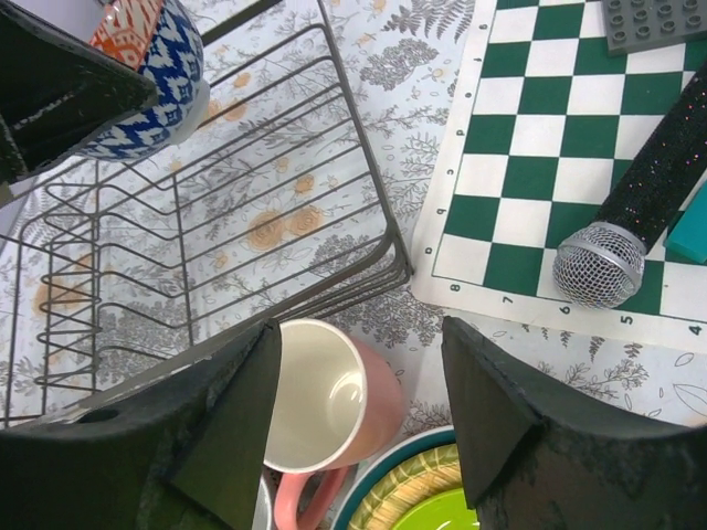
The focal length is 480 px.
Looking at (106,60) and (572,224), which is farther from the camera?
(572,224)

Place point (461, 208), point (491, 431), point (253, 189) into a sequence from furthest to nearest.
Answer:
1. point (253, 189)
2. point (461, 208)
3. point (491, 431)

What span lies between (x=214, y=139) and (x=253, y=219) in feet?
0.398

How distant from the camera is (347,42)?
48.6 cm

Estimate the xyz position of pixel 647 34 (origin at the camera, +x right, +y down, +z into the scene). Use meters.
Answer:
(0.220, -0.172, 0.351)

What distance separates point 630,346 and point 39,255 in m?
0.607

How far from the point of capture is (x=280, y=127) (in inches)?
18.86

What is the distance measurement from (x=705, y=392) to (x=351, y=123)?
0.341 meters

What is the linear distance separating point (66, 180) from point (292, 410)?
1.492 ft

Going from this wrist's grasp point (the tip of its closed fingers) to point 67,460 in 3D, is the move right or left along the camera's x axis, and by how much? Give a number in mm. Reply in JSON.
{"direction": "left", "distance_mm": 30}

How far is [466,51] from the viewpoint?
422 mm

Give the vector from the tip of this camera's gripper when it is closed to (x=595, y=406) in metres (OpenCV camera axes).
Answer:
(0.039, 0.004, -0.071)

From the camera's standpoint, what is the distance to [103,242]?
525 mm

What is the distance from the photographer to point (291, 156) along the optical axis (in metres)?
0.461

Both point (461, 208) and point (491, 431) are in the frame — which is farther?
point (461, 208)

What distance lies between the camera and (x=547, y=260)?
332 millimetres

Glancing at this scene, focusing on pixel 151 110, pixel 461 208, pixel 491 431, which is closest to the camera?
pixel 491 431

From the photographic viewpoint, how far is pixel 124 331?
46.5 centimetres

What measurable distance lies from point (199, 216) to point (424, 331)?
0.262m

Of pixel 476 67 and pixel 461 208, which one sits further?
pixel 476 67

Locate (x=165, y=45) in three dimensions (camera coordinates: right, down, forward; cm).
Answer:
(-10.0, -11.7, 25.5)

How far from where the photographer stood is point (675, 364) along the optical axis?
0.924 ft

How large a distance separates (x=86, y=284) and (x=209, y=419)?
0.499 meters

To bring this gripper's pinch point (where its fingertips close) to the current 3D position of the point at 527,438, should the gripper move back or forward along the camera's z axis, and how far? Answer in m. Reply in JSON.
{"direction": "back", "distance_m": 0.078}

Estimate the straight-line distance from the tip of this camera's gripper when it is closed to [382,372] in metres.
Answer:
0.144

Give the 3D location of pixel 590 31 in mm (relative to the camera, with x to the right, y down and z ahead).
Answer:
(192, -189, 381)

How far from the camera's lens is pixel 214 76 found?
0.550 metres
